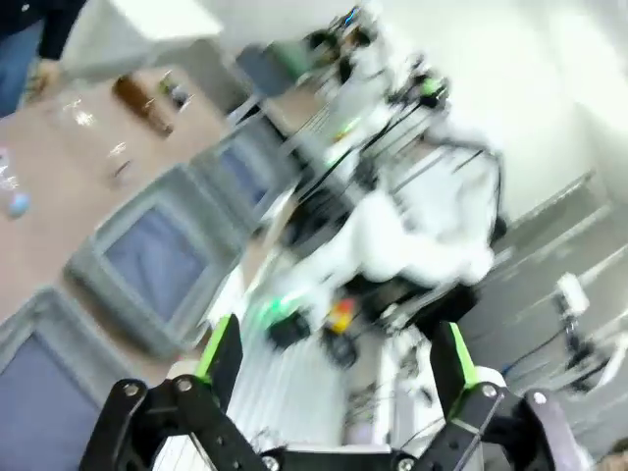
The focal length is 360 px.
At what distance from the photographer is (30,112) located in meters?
0.499

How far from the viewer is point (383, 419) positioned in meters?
0.942

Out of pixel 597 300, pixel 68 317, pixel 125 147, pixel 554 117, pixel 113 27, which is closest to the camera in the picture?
pixel 68 317

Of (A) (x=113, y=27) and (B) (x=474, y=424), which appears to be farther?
(A) (x=113, y=27)

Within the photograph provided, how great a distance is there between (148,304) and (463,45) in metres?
3.187

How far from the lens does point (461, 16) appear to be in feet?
8.113

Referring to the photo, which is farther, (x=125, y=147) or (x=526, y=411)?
(x=125, y=147)

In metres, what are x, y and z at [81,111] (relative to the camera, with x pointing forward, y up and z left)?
(0.609, 0.275, 0.494)

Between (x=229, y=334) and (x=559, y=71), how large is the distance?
3486mm

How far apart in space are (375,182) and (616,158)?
2257 millimetres

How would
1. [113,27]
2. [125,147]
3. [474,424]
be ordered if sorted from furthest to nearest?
[113,27] > [125,147] > [474,424]

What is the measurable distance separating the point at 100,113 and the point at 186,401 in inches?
30.58

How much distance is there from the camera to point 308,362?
990 millimetres

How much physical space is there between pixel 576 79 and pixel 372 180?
80.39 inches

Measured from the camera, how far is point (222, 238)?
693 mm

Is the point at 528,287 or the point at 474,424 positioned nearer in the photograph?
the point at 474,424

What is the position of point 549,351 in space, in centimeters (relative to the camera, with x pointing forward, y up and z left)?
(224.2, -85.9, -182.4)

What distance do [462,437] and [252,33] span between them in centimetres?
353.7

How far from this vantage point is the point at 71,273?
17.45 inches

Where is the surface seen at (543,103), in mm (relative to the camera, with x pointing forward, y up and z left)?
(2685, 1289, -2148)

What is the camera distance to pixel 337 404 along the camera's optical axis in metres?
0.981

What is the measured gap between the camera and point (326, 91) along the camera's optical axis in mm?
2508

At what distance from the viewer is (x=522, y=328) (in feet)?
8.876
